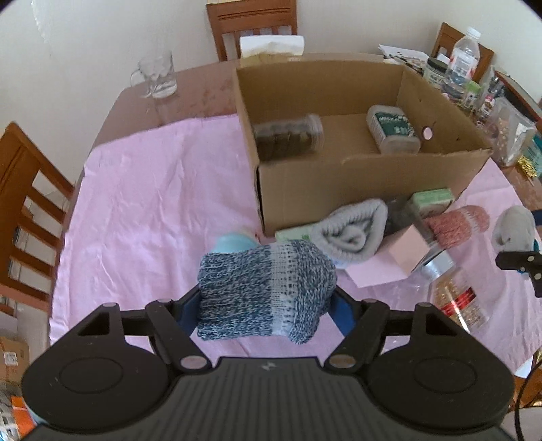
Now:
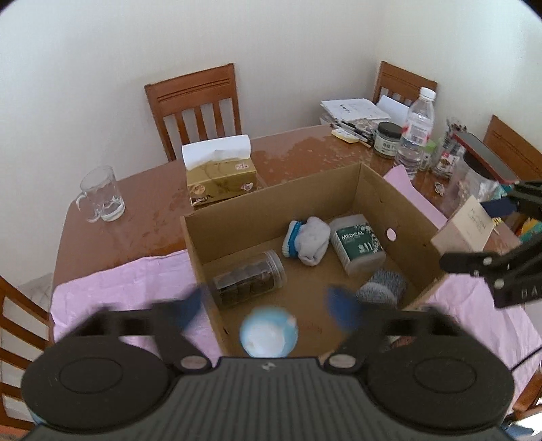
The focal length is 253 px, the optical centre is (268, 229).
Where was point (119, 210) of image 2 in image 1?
[170, 89]
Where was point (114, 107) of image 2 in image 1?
[174, 21]
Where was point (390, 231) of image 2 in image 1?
[426, 129]
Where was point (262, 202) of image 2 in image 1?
[309, 72]
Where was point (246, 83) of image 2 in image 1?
[307, 15]
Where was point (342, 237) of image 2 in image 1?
[380, 119]
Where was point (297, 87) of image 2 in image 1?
[357, 28]
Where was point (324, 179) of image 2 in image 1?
[368, 69]
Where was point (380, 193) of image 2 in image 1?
[419, 92]
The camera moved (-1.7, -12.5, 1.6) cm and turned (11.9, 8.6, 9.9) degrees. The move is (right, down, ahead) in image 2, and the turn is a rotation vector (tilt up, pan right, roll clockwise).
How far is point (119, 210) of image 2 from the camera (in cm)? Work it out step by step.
Same point in image 1: (170, 89)
Lens distortion: too large to triangulate
Depth ≈ 46.0 cm
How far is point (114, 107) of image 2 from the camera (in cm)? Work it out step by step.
Same point in image 1: (174, 21)
Lens distortion: too large to triangulate
Depth ≈ 79.2 cm
